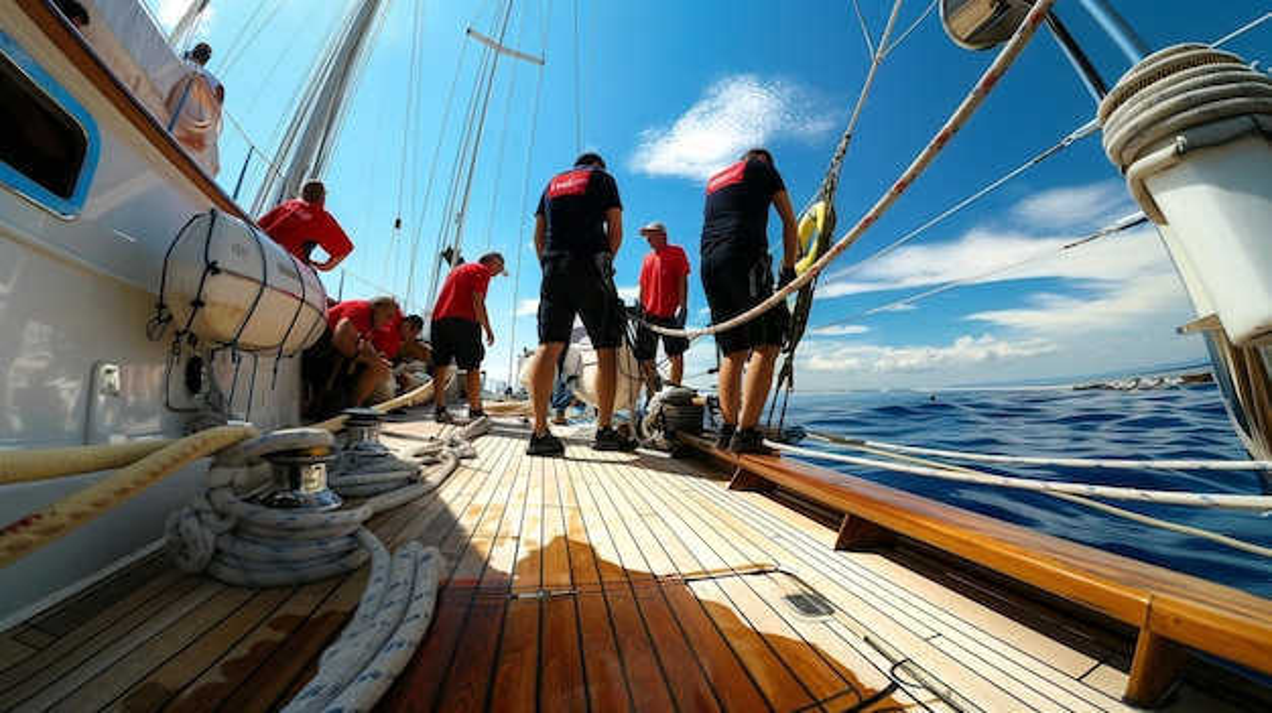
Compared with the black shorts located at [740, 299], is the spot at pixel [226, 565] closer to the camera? yes
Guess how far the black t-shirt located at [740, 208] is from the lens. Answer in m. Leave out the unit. 3.09
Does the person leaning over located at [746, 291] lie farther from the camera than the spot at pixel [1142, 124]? yes
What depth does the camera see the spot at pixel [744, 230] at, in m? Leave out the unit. 3.07
